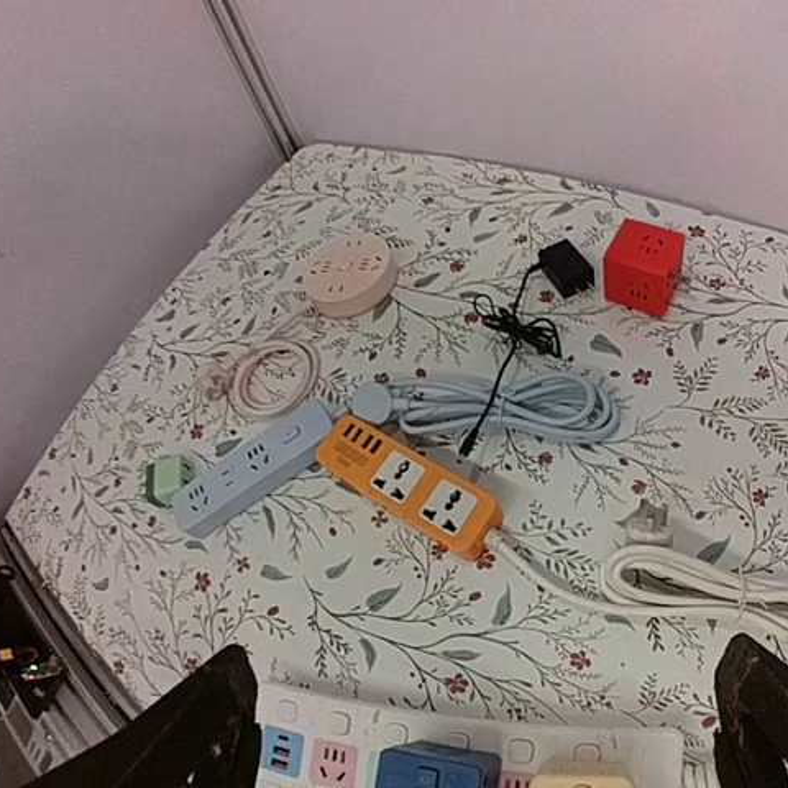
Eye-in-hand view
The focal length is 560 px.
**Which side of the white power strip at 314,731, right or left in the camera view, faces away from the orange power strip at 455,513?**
left

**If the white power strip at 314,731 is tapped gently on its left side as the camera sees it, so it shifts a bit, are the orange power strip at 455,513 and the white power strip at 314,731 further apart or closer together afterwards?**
closer together

